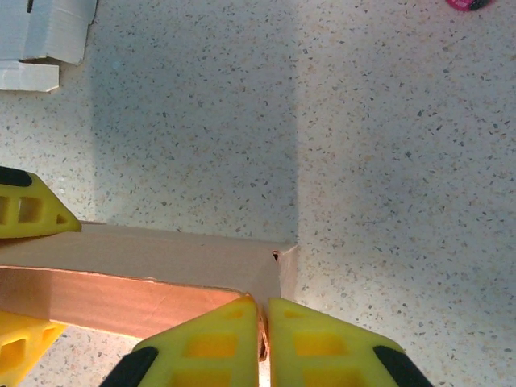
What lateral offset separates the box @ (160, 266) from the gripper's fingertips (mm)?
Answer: left by 36 mm
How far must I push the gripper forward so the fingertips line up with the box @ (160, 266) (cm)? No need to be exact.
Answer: 2 cm
